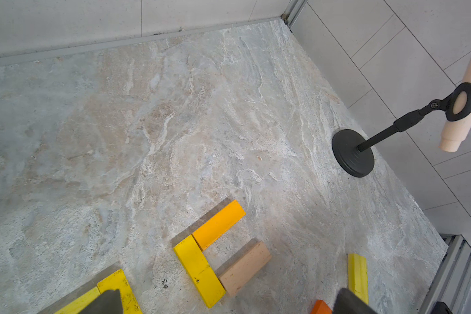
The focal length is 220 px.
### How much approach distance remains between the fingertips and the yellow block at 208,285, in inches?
5.6

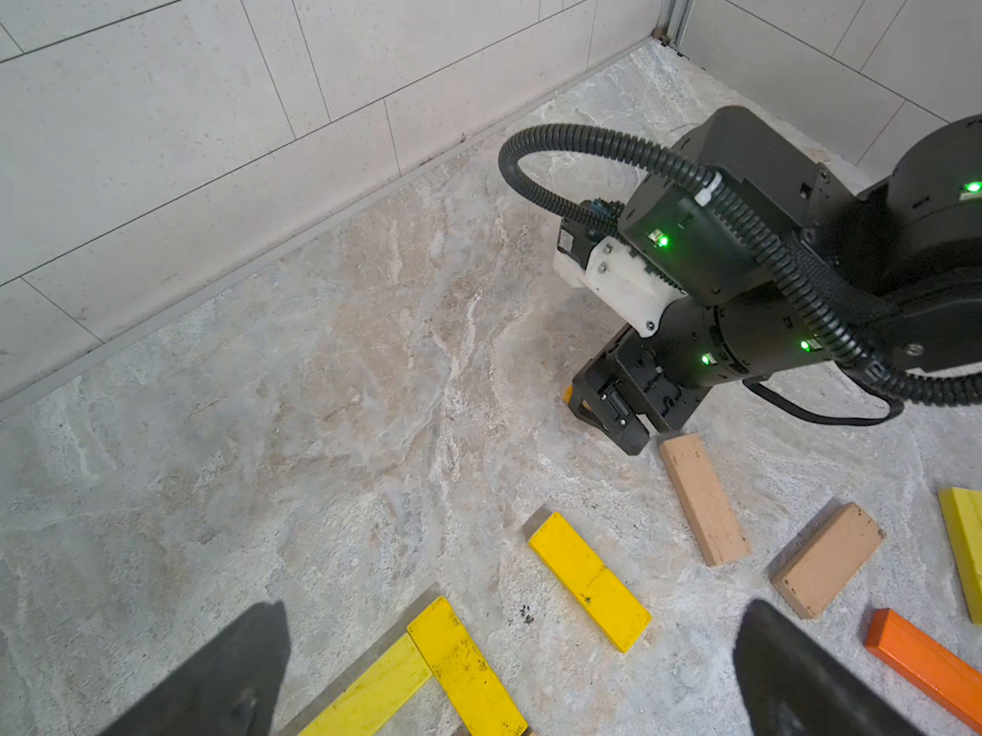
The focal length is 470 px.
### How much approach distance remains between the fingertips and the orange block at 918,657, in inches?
5.2

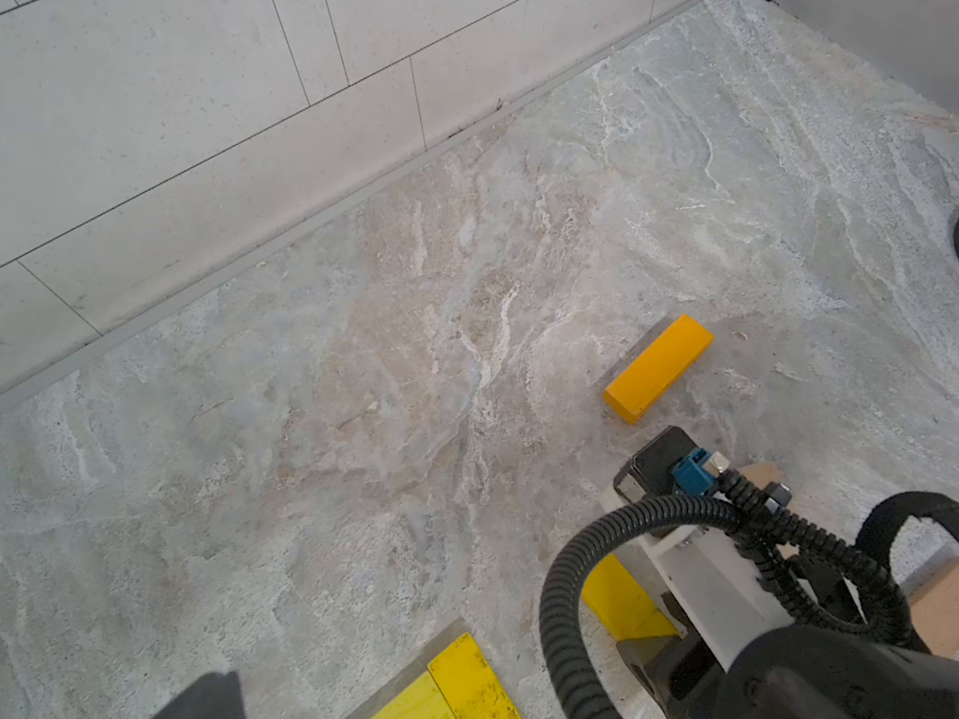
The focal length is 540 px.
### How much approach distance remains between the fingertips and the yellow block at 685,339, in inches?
12.0

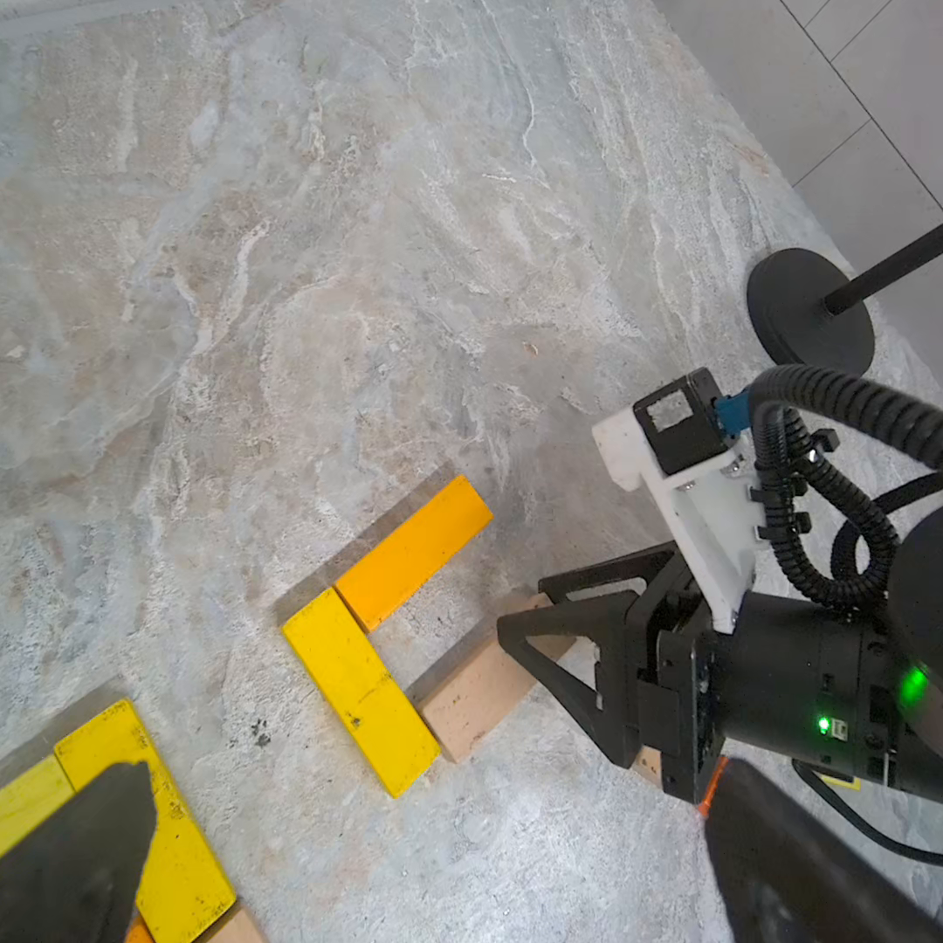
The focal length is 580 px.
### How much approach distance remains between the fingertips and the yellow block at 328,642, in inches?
5.6

